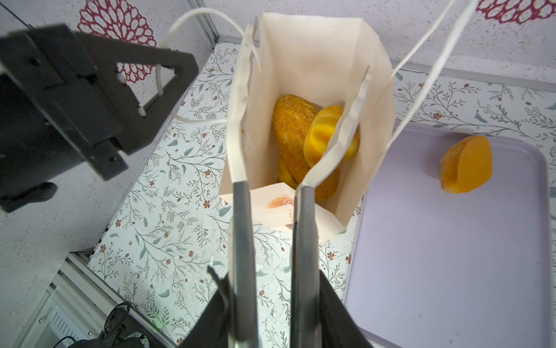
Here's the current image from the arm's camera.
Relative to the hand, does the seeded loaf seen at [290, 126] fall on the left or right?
Right.
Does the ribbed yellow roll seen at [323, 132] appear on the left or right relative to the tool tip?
Right.
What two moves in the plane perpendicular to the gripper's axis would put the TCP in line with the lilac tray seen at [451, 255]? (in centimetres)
Right by 29.7 centimetres and down by 18.1 centimetres.
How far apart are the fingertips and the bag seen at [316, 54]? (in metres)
~0.242 metres.
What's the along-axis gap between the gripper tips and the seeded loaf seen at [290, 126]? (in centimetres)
~22.0 centimetres.
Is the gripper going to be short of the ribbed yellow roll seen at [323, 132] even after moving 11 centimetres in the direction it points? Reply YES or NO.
YES.
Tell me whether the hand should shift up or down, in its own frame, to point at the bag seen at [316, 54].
Up.
